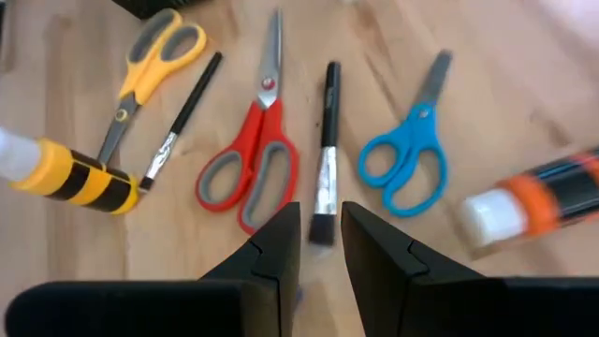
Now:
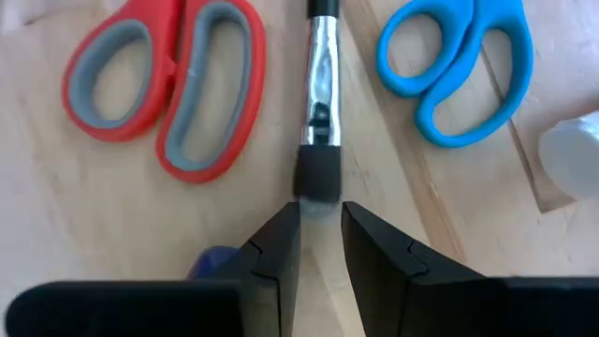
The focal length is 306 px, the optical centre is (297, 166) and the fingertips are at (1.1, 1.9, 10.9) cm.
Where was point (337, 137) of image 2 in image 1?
[334, 209]
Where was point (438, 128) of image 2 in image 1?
[396, 205]
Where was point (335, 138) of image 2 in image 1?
[333, 210]
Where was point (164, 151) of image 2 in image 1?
[241, 216]
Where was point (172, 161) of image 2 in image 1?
[245, 222]
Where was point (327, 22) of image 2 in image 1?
[329, 149]
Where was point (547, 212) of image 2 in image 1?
[474, 260]
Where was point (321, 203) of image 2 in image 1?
[326, 247]
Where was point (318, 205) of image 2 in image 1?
[324, 248]
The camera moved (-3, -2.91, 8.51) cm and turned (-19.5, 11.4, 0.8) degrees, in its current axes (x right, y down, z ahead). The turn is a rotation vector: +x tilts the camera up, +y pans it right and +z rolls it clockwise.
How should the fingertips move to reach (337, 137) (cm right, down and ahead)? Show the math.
Same point in image 1: (334, 209)
Lens distortion: small
Without the rotation = (334, 209) rotated by (19.5, -11.4, -0.8) degrees = (272, 103)
Parallax in x = 272 - 337 = -65 px
Pixels from centre = 272 - 297 = -25 px
Depth = (focal length * move right - pixels from centre * move ahead) / parallax = (306 * (-3) - (-25) * 8.51) / (-65) = (-918 - (-212.75)) / (-65) = -705.25 / (-65) = 10.8 cm
Right of the camera = (x - centre x) * depth / focal length = (337 - 297) * 10.8 / 306 = 1.4 cm
Down from the camera = (y - centre y) * depth / focal length = (137 - 166) * 10.8 / 306 = -1.0 cm
Offset = (right, down, depth) - fingertips = (1.4, -1.0, 10.8) - (1.1, 1.9, 10.9) = (0.3, -2.9, -0.1) cm
Between the fingers? no
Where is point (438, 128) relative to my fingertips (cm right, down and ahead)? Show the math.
Same point in image 1: (396, 205)
Lens distortion: small
Without the rotation = (396, 205) rotated by (19.5, -11.4, -0.8) degrees = (332, 99)
Parallax in x = 332 - 438 = -106 px
Pixels from centre = 332 - 297 = 35 px
Depth = (focal length * move right - pixels from centre * move ahead) / parallax = (306 * (-3) - 35 * 8.51) / (-106) = (-918 - 297.85) / (-106) = -1215.85 / (-106) = 11.5 cm
Right of the camera = (x - centre x) * depth / focal length = (438 - 297) * 11.5 / 306 = 5.3 cm
Down from the camera = (y - centre y) * depth / focal length = (128 - 166) * 11.5 / 306 = -1.4 cm
Offset = (right, down, depth) - fingertips = (5.3, -1.4, 11.5) - (1.1, 1.9, 10.9) = (4.2, -3.3, 0.6) cm
Between the fingers? no
